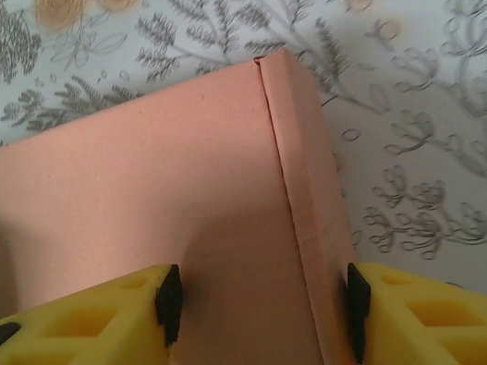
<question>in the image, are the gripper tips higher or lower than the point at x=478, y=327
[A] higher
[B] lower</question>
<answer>A</answer>
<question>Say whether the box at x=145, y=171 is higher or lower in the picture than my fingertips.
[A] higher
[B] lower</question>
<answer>A</answer>
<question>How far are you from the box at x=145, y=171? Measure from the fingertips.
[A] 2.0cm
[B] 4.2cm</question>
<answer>B</answer>
